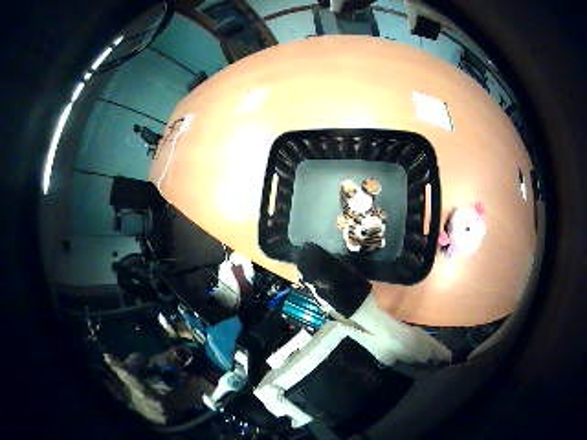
Estimate how far from the lens pixel (197, 121) is. Measure in cm. No need to be exact.
Approximately 77 cm

Pixel (332, 191) closer than pixel (266, 286)?
Yes

Is pixel (277, 215) more than 20 cm from where the picture was taken?
Yes

